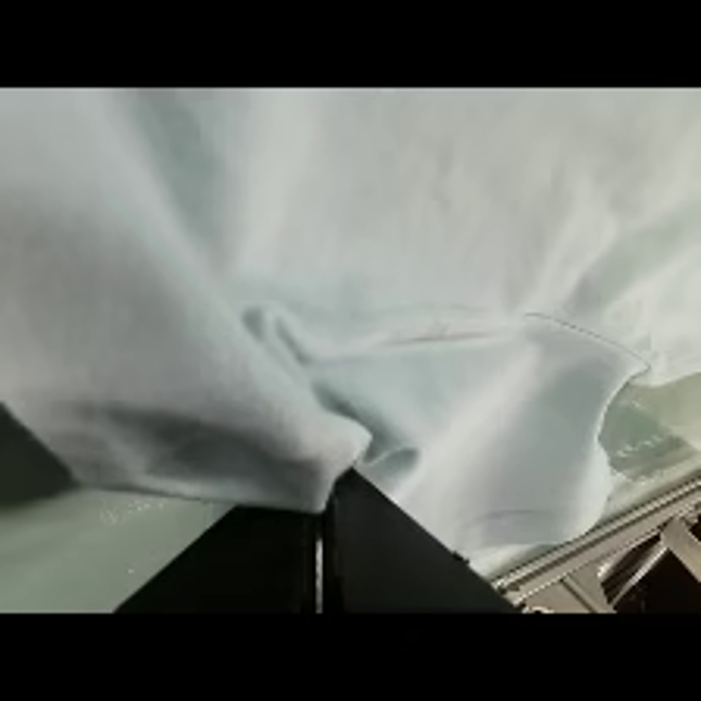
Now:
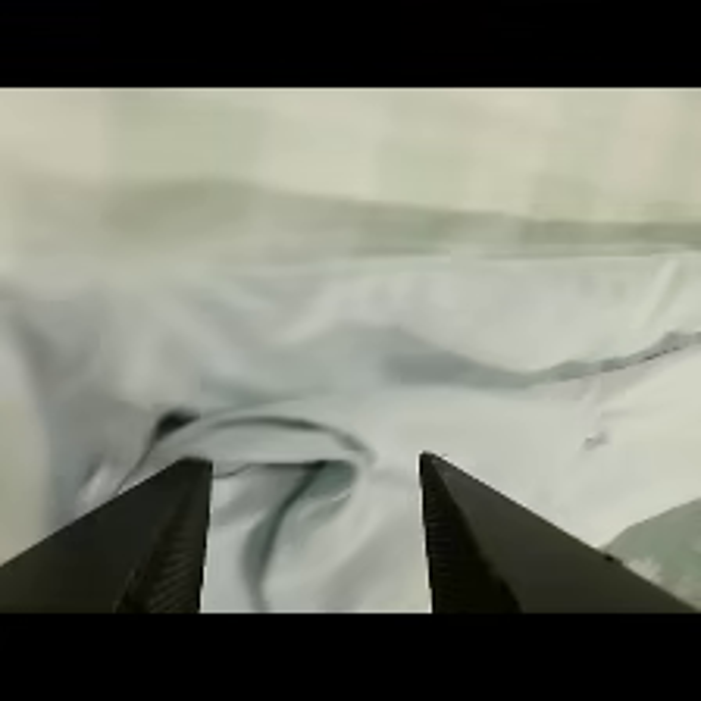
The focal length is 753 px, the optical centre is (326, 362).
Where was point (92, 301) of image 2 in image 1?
out of view
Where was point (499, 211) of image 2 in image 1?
out of view
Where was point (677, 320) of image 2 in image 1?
out of view
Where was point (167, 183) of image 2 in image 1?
out of view
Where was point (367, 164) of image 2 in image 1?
out of view
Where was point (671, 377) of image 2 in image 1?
out of view
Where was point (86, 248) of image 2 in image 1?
out of view
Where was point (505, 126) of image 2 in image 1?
out of view
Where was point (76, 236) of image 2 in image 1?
out of view
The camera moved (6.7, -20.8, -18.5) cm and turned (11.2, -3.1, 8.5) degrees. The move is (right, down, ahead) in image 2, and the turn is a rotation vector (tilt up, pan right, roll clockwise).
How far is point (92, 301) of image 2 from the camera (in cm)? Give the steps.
In image 1: out of view, so can't triangulate
Depth by eye: about 18.7 cm
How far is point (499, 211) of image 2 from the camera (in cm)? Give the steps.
In image 1: out of view, so can't triangulate
Depth by eye: about 26.5 cm
